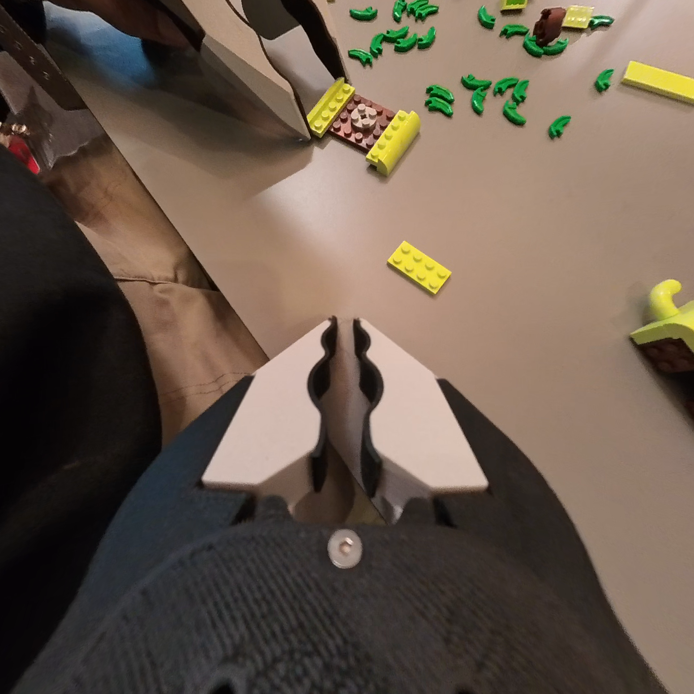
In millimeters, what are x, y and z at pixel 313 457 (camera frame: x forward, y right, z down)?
(70, -8, 26)

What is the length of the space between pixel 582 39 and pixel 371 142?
0.560ft

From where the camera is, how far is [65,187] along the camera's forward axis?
0.214 metres

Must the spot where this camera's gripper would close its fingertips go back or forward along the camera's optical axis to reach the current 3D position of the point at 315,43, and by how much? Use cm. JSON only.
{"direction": "forward", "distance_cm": 2.1}

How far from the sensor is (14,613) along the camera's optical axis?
95 mm

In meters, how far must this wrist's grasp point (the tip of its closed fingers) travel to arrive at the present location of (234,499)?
0.105

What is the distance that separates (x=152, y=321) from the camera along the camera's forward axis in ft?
0.599

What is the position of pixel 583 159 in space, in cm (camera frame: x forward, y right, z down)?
(17.8, 14.5, -11.5)

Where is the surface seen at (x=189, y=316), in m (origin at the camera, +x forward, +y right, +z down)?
(0.193, -0.105, -0.020)

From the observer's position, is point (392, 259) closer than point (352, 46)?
Yes

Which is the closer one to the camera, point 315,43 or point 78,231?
point 78,231

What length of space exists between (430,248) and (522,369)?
82mm

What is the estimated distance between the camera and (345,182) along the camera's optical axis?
0.579 ft

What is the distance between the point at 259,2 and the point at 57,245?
186 mm

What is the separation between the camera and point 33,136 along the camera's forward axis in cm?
19.4

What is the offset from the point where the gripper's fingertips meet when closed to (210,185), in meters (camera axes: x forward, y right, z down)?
(0.025, -0.083, -0.084)

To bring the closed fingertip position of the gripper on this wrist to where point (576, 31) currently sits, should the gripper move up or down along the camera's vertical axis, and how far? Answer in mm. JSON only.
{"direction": "up", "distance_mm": 204}

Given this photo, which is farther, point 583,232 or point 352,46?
point 352,46

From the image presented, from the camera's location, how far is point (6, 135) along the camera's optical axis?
0.183m

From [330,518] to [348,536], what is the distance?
102mm

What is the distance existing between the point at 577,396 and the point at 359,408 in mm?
110

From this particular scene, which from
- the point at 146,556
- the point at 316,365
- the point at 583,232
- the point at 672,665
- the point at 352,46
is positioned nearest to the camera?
the point at 146,556

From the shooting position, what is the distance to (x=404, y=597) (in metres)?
0.044

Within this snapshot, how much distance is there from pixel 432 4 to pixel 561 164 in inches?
5.93

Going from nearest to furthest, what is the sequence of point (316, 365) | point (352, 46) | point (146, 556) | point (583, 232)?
point (146, 556)
point (316, 365)
point (583, 232)
point (352, 46)

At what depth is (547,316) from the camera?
0.156 m

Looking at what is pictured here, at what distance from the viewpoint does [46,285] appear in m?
0.101
